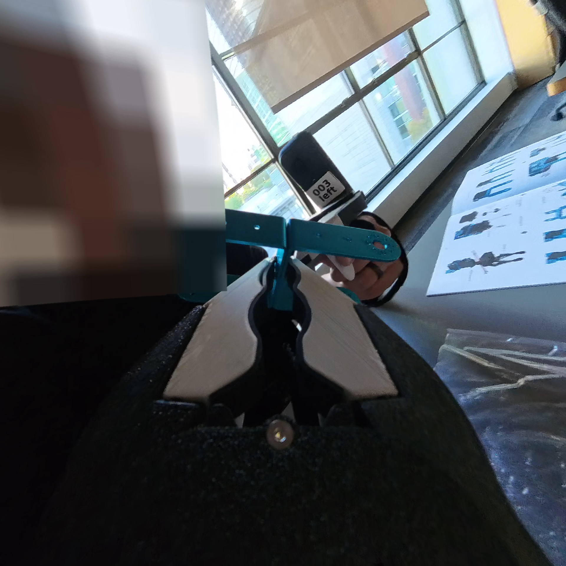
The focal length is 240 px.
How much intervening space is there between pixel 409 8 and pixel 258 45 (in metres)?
1.830

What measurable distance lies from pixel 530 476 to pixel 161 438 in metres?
0.220

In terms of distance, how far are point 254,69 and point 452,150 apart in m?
2.278

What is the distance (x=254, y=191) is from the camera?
203.1 cm

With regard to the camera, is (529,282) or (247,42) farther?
(247,42)

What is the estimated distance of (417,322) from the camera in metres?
0.294

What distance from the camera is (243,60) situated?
5.724ft

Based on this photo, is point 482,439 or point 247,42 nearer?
point 482,439

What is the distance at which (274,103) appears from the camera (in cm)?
181.5

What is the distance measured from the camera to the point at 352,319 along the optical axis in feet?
0.287

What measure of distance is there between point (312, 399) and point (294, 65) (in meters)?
2.445

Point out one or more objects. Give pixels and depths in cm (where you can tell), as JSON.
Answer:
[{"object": "printed sheet", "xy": [506, 220], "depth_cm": 33.3}, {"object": "blue bracket assembly", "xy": [337, 241], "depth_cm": 12.8}, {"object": "window sill", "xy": [428, 159]}, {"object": "clear plastic bag", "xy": [506, 383]}]

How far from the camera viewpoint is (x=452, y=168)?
2.606 metres

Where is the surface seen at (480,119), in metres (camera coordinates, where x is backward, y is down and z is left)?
(-2.892, -1.987, -2.411)

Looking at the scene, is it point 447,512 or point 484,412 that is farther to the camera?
point 484,412

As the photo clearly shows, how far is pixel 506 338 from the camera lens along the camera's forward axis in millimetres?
217

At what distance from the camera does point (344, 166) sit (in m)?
2.407

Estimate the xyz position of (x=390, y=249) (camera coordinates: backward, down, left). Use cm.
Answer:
(-13.2, -1.8, -6.0)
